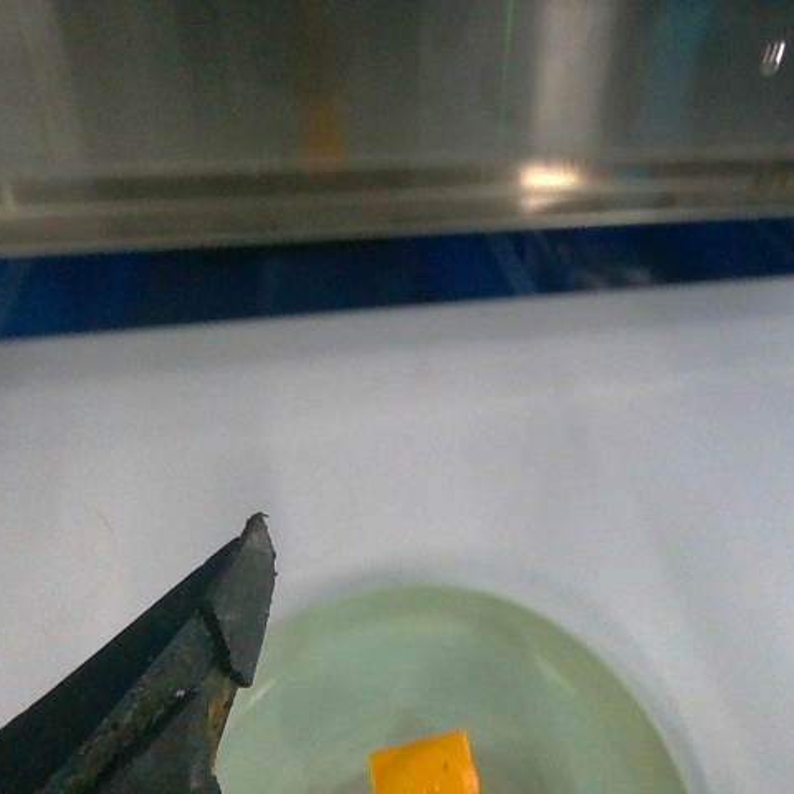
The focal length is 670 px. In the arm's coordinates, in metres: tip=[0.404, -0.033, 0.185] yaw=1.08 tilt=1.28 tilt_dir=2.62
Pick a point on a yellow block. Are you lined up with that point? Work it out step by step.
Yellow block: pixel (424, 766)
Going straight down, the gripper lands at: (474, 774)
Gap right in the image ~ -0.013 m
Gap up in the image ~ 0.002 m
Image right, in the arm's axes = (cos(yaw), sin(yaw)) = (cos(1.08), sin(1.08)) = (0.471, 0.882)
Image up, in the arm's axes = (-sin(yaw), cos(yaw)) = (-0.882, 0.471)
Move = gap right * image right + gap up * image up = -0.013 * (0.471, 0.882) + 0.002 * (-0.882, 0.471) = (-0.008, -0.011) m
Goal = tip + move = (0.404, -0.033) + (-0.008, -0.011) = (0.396, -0.044) m
Distance to move = sqrt((-0.008)**2 + (-0.011)**2) = 0.014 m
Lined up (within 0.02 m)? 0.014 < 0.02, so yes
